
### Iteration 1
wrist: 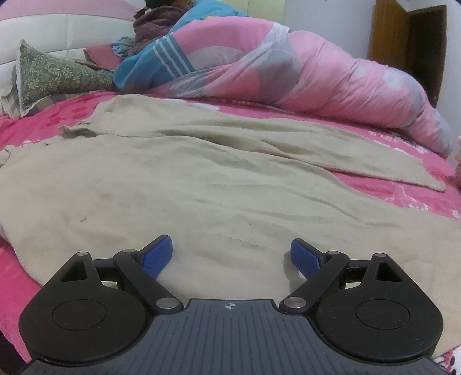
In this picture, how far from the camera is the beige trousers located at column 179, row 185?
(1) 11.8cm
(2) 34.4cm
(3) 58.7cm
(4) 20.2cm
4
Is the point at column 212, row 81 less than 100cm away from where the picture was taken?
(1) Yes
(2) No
1
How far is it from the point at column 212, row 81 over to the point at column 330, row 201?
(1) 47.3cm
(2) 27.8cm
1

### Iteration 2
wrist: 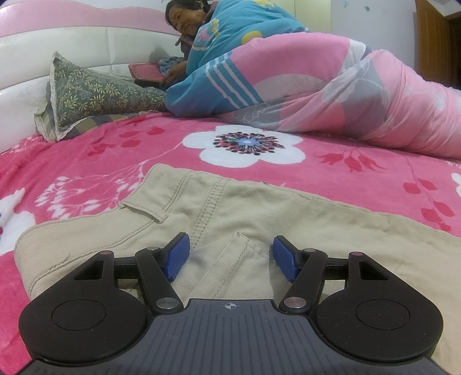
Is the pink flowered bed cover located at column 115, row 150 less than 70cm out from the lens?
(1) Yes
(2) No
1
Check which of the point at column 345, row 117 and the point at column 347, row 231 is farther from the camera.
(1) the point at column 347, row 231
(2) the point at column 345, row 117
2
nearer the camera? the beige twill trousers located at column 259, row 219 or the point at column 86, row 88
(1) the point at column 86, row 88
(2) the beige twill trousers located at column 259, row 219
2

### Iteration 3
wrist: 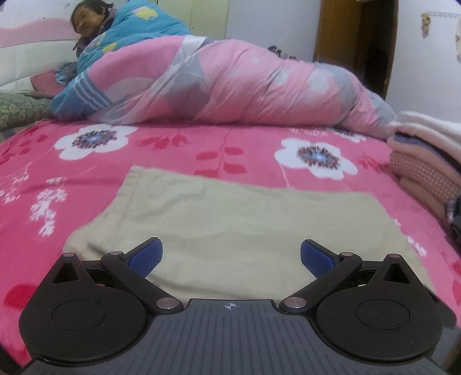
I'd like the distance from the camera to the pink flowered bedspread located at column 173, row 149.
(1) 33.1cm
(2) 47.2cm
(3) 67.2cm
2

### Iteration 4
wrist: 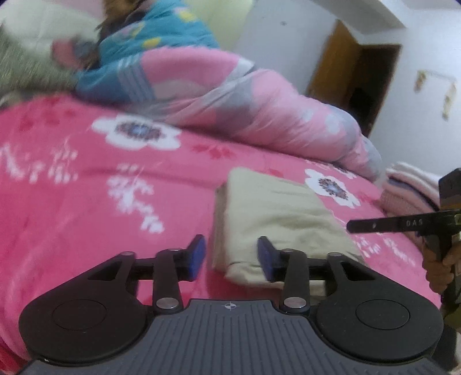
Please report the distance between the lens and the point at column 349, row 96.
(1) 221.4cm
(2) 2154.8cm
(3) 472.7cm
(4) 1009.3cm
1
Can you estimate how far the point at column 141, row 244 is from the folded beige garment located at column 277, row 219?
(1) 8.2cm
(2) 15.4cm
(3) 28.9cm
2
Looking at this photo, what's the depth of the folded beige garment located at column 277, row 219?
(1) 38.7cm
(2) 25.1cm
2

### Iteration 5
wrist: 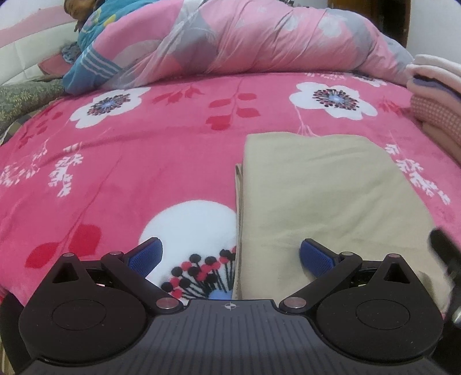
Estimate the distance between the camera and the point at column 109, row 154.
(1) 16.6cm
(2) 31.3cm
2

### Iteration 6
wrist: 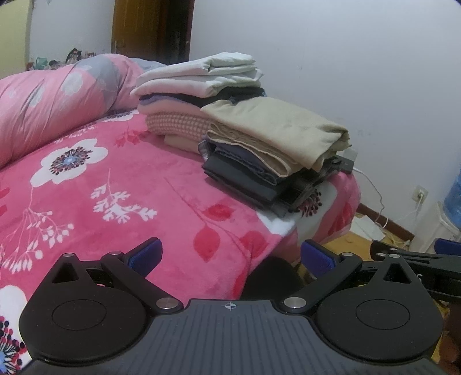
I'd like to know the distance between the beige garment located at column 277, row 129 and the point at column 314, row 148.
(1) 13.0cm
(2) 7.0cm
2
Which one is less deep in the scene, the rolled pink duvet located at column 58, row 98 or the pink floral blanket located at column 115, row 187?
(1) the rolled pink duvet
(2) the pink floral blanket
2
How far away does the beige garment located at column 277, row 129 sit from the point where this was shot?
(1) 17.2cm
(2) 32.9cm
2
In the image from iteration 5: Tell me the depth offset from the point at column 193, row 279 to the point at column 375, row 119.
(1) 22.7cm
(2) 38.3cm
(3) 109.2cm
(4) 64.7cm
1
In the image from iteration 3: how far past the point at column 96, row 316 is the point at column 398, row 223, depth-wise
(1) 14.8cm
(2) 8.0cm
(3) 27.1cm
3
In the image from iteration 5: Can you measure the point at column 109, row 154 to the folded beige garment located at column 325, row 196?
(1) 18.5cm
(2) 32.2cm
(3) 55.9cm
2
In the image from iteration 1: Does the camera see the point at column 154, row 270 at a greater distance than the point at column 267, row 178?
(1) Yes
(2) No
2
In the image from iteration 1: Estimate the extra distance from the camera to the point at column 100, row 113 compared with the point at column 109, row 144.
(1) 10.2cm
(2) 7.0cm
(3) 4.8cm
1
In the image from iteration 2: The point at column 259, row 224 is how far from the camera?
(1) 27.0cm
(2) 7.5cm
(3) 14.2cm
3
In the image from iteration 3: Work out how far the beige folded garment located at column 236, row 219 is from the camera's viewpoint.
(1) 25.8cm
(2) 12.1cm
1
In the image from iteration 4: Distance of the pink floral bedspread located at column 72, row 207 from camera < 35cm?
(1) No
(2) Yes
2
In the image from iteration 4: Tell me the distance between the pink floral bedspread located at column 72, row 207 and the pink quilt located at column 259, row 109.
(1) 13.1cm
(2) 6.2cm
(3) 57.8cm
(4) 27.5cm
3
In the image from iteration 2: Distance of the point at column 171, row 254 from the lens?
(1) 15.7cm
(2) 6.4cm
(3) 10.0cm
3
